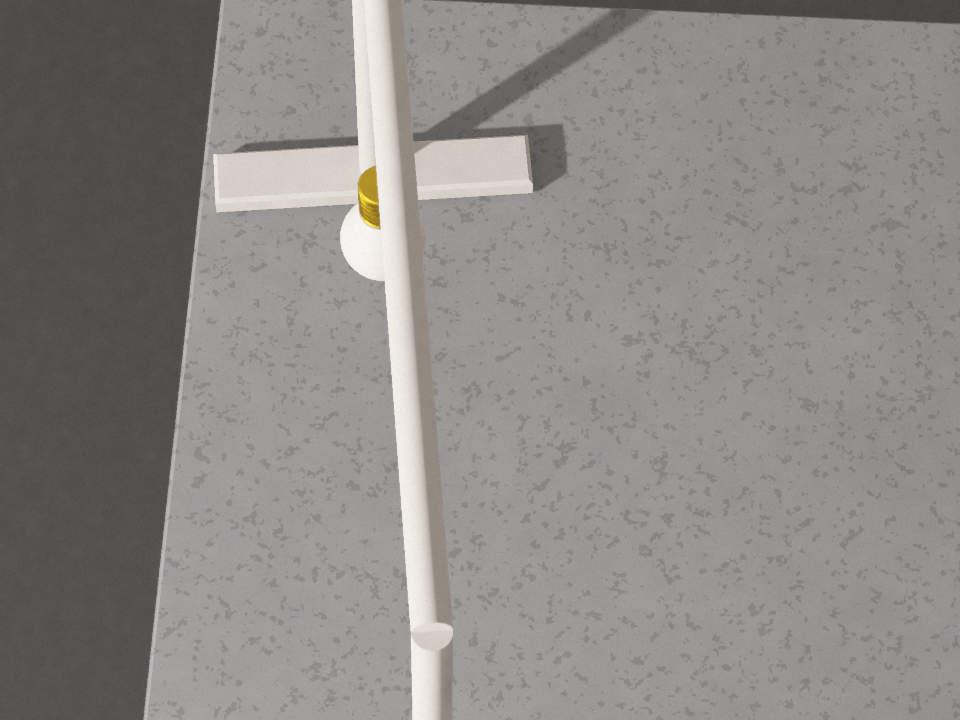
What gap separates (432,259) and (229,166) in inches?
4.47

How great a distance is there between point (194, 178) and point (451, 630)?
1715mm

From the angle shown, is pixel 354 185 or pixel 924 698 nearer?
pixel 924 698

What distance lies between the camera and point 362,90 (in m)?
1.437

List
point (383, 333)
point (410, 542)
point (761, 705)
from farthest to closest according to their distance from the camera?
1. point (383, 333)
2. point (761, 705)
3. point (410, 542)

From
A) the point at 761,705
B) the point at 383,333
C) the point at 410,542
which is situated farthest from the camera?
the point at 383,333

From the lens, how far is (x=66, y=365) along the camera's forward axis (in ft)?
8.310

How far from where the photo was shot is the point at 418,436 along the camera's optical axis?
38.14 inches

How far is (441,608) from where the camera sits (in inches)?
37.03

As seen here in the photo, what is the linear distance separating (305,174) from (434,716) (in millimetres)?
564

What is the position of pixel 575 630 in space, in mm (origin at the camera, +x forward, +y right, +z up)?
(1401, 45, -127)

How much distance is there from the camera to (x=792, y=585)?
1413 millimetres

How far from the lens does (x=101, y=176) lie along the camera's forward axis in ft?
8.608

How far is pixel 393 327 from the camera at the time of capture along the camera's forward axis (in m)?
0.991

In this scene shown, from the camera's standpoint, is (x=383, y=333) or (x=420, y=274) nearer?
(x=420, y=274)

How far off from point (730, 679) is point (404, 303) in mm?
454

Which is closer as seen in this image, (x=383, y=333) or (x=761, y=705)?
(x=761, y=705)

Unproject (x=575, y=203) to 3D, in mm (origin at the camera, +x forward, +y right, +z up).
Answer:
(1514, 48, 79)

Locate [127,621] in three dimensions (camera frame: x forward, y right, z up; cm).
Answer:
(242.0, -28.6, -21.2)

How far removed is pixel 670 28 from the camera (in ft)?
5.137

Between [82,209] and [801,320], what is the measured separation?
4.064 ft

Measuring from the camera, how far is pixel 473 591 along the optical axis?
1.410 meters

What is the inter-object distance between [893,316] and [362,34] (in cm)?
30.4
